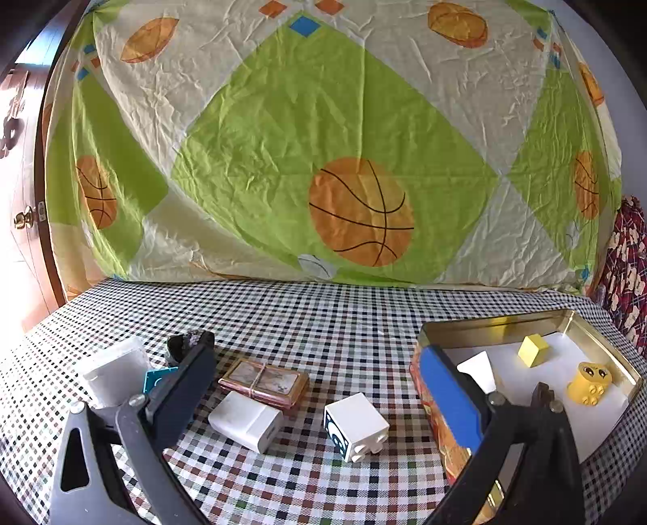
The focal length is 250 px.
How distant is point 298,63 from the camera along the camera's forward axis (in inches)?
10.04

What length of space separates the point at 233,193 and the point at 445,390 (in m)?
0.356

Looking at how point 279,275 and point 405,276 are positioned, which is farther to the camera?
point 279,275

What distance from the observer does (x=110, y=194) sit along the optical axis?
0.336m

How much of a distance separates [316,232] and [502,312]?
0.330 metres

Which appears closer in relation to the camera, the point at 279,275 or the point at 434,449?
the point at 434,449

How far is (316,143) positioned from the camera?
0.992 ft

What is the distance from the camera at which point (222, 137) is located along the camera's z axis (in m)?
0.302

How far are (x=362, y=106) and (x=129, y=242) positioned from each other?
0.466 m

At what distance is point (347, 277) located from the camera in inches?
16.03

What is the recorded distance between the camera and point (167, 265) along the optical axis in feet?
1.311

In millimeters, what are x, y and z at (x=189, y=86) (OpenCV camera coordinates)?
(-199, -298, 264)

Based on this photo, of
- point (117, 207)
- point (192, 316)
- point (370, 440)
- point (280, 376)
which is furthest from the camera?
point (117, 207)

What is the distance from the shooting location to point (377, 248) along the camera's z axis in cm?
35.6

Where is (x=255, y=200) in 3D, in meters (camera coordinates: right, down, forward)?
(-0.088, -0.110, 0.342)

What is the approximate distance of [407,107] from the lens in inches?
10.78

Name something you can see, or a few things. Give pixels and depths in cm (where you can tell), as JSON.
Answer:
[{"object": "white block", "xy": [356, 420], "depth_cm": 14.8}, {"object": "tin", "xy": [485, 327], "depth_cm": 22.8}, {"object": "yellow face block", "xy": [588, 382]}, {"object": "yellow cube", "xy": [533, 350]}, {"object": "worktop", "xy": [344, 323], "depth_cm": 31.9}]

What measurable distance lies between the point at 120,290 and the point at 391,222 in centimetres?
52.1
